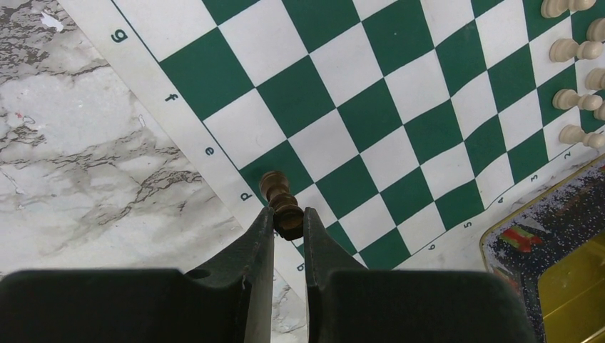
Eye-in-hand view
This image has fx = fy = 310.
Q1. what depth is the surface at 384,20 at
A1. Approximately 186 mm.

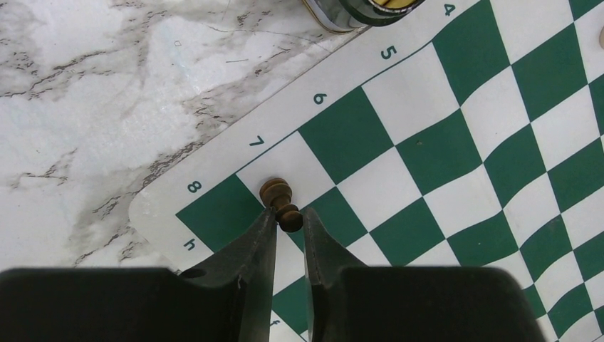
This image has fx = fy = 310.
Q2. what depth is the surface at 374,20 at
A2. Approximately 96 mm.

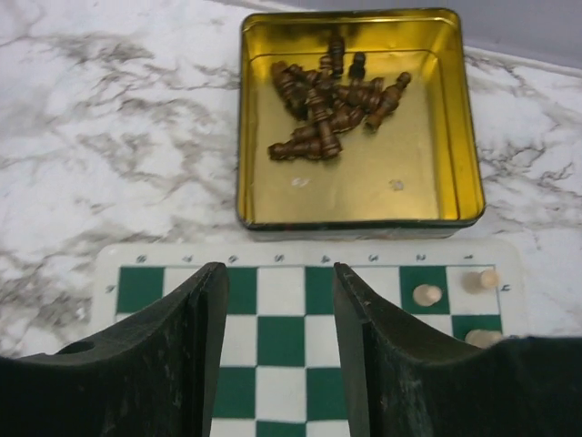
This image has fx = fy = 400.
Q3. what depth is the surface at 235,295 at
A3. Approximately 307 mm.

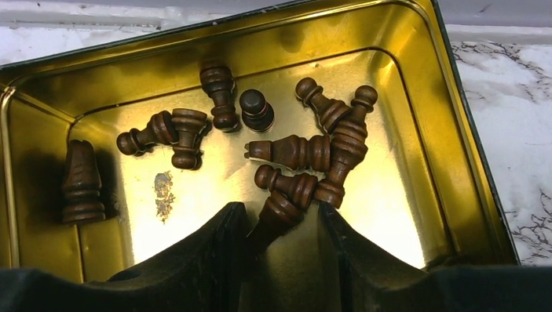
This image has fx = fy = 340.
Q4. what depth is the surface at 155,157 at
A4. Approximately 171 mm.

